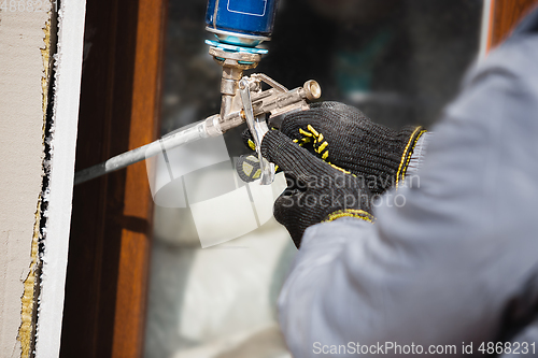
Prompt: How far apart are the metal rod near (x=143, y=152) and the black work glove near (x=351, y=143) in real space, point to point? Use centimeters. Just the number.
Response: 25.7

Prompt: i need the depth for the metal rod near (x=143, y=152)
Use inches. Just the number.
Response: 29.5

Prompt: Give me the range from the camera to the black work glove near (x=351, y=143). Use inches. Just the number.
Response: 25.9

